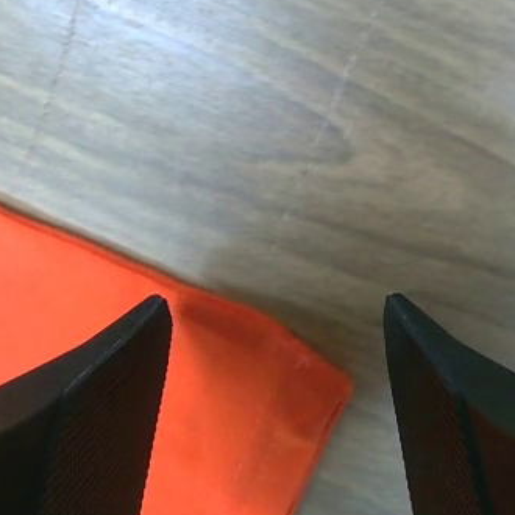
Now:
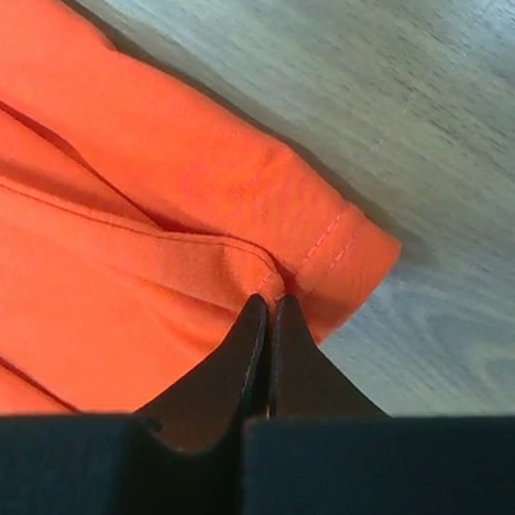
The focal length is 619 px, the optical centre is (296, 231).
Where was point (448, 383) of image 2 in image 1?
out of view
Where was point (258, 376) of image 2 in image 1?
on the gripper
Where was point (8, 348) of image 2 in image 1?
out of view
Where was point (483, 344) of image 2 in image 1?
out of view
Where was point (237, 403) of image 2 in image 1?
on the gripper
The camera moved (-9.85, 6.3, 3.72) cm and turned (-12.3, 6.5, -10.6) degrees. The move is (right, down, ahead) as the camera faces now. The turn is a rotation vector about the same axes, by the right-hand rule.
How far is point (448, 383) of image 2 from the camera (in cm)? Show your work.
Match in image 1: out of view, so can't triangulate
Depth by eye ≈ 18.1 cm
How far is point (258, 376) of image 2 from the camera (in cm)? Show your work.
Match in image 1: it moves with the camera, so can't triangulate
Depth by eye ≈ 10.0 cm
